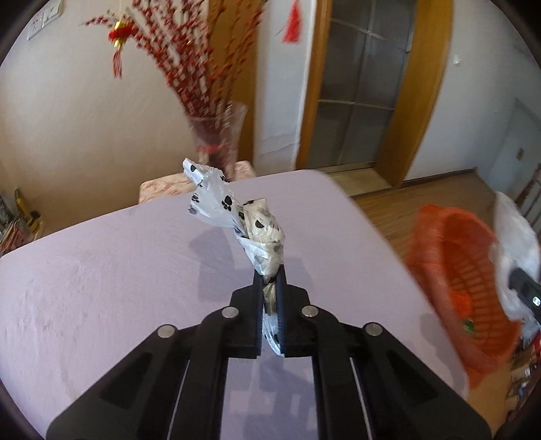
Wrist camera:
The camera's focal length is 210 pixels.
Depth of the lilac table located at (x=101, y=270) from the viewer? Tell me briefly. Approximately 165 mm.
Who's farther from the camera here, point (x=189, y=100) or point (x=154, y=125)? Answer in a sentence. I'd go with point (x=154, y=125).
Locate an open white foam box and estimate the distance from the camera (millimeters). There isn't an open white foam box in this view.
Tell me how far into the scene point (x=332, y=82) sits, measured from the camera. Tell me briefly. Roughly 954 mm from the viewpoint.
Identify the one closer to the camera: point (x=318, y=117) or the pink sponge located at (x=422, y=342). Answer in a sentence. I can't answer that: there isn't a pink sponge in the photo.
